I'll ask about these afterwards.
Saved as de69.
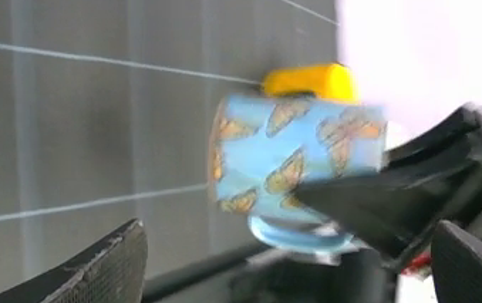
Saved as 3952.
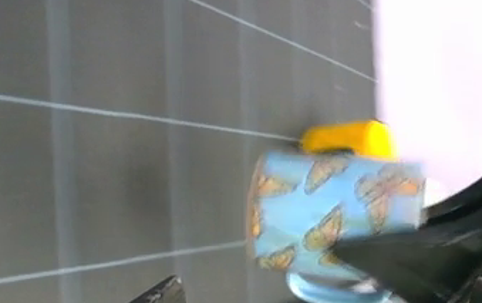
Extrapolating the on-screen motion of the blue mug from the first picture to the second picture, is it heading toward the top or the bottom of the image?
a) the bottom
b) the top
a
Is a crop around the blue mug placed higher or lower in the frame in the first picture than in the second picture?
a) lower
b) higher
b
